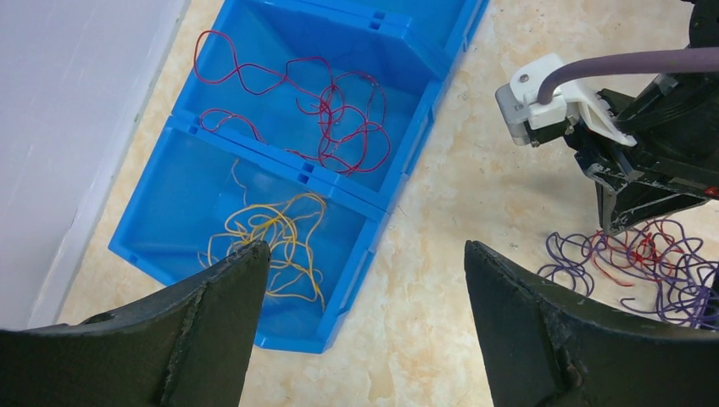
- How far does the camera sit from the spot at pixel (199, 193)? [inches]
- Looks like 17.0 in.
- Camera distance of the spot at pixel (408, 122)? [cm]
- Maybe 42.0 cm.
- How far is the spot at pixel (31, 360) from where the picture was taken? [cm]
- It's roughly 4.8 cm from the lens.
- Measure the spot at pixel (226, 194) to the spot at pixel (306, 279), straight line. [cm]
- 15.4 cm or so.
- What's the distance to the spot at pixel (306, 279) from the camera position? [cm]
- Maybe 42.0 cm.
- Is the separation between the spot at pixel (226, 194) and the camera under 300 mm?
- No.
